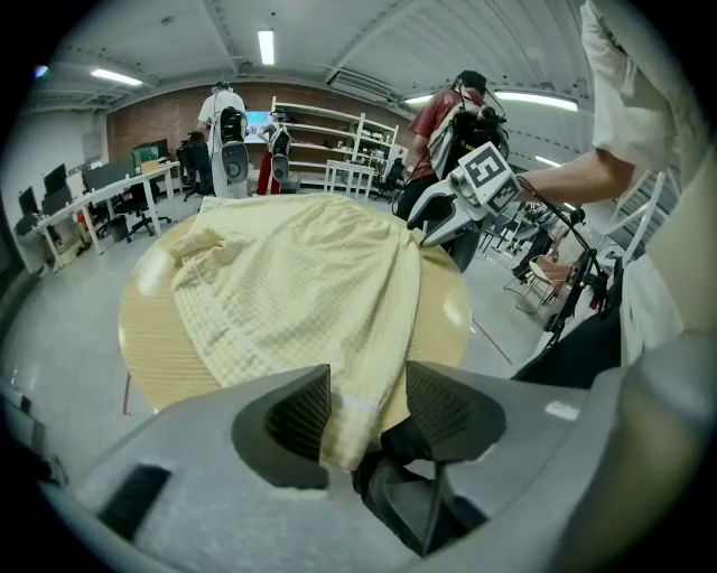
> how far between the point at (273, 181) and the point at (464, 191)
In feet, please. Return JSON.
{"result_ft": 10.8}
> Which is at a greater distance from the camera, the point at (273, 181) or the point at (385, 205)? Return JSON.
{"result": "point at (385, 205)"}
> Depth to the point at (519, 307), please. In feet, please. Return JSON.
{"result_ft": 5.7}
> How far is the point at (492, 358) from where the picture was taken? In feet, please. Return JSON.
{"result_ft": 3.7}
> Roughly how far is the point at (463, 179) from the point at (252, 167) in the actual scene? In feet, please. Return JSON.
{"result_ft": 15.8}
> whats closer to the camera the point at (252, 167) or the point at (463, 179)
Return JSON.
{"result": "point at (463, 179)"}
